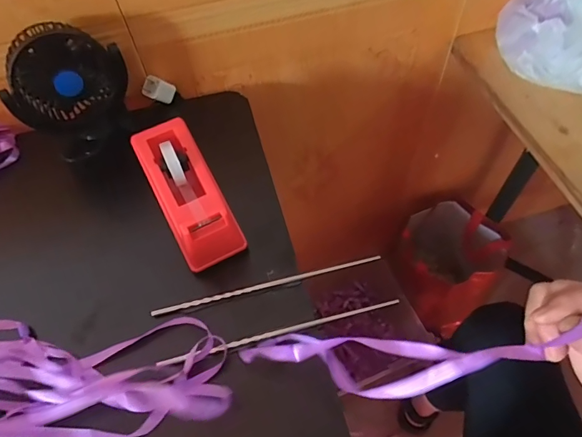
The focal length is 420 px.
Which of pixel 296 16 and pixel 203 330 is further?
pixel 296 16

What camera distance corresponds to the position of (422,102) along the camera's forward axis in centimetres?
74.8

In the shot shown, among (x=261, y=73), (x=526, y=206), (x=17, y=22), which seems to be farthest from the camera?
(x=526, y=206)

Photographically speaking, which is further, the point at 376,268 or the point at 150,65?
the point at 376,268

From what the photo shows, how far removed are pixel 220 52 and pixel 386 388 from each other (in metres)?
0.457

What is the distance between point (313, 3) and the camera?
0.544 meters

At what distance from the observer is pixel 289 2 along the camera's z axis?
53.1 cm

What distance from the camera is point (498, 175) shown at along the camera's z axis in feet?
3.257

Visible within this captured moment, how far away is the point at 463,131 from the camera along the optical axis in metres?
0.838

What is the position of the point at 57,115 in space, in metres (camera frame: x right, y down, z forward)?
(-0.268, -0.118, 0.478)

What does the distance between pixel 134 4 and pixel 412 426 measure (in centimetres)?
101.4

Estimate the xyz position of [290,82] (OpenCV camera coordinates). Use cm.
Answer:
(0.0, -20.2, 62.1)

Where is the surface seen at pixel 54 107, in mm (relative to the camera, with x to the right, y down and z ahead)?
(-266, -125, 469)

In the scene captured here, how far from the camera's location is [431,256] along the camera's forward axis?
1.186 meters

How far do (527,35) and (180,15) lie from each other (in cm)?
46.8

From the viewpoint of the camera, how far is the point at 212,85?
1.930 feet

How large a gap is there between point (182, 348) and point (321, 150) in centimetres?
48.4

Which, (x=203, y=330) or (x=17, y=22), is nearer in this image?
(x=203, y=330)

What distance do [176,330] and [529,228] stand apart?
1.231m

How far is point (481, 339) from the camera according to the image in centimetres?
68.2

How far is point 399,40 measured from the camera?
0.630 meters

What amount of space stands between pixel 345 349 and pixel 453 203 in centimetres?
46.1

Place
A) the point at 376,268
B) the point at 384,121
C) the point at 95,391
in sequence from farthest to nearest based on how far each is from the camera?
the point at 376,268, the point at 384,121, the point at 95,391
